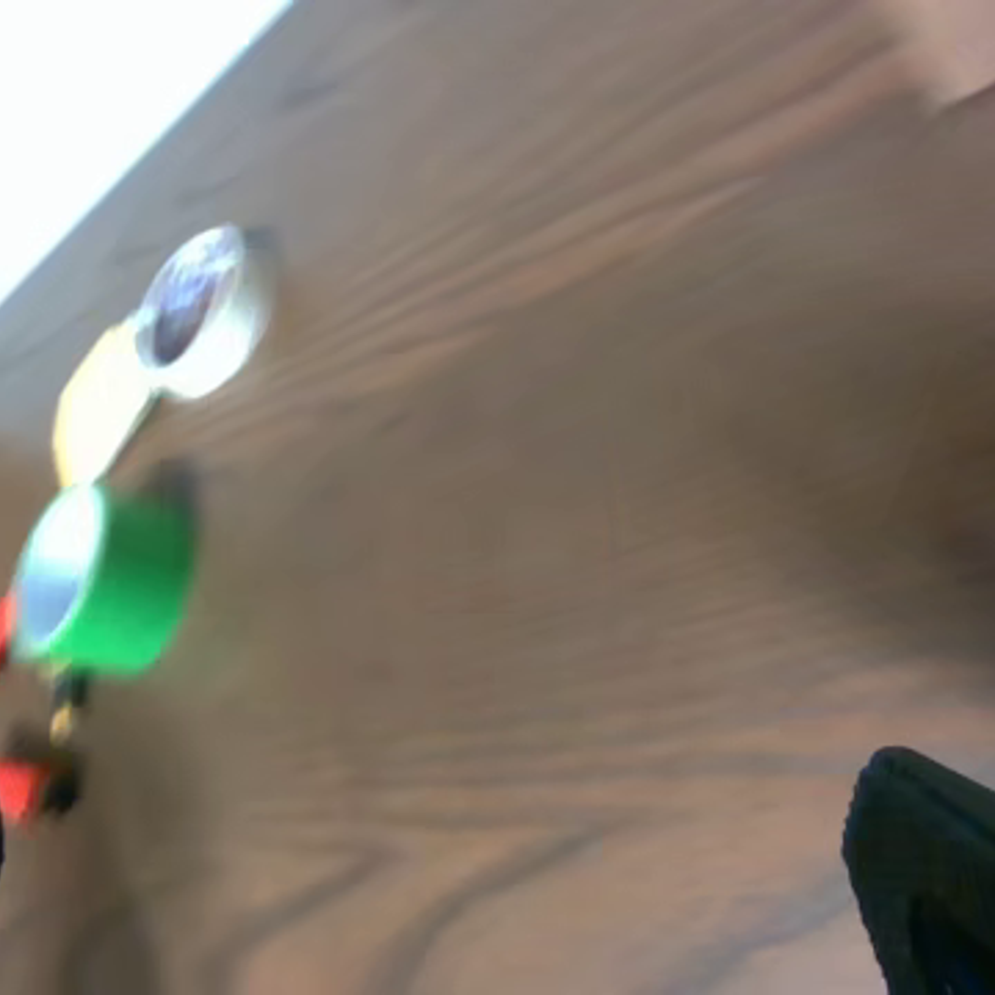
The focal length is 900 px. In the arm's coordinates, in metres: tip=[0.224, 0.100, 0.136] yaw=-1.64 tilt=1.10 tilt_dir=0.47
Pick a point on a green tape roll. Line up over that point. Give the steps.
Green tape roll: pixel (103, 576)
Where the gripper would land: (908, 874)
Gap right in the image ≈ -0.303 m
Gap up in the image ≈ 0.130 m
Image right, in the arm's axes = (cos(yaw), sin(yaw)) = (cos(-1.64), sin(-1.64)) = (-0.069, -0.998)
Image up, in the arm's axes = (-sin(yaw), cos(yaw)) = (0.998, -0.069)
Move = gap right × image right + gap up × image up = -0.303 × (-0.069, -0.998) + 0.130 × (0.998, -0.069) = (0.151, 0.293) m
Target = tip + move = (0.224, 0.100) + (0.151, 0.293) = (0.375, 0.393) m
Length of the move = √(0.151² + 0.293²) = 0.330 m
Lined up to begin with (within 0.02 m)? 0.330 ≥ 0.02, so no
